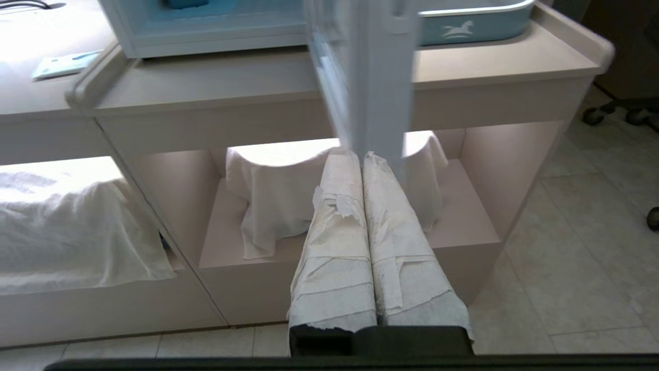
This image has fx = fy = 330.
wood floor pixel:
Wood floor not visible.
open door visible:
YES.
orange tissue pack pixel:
Not in the image.
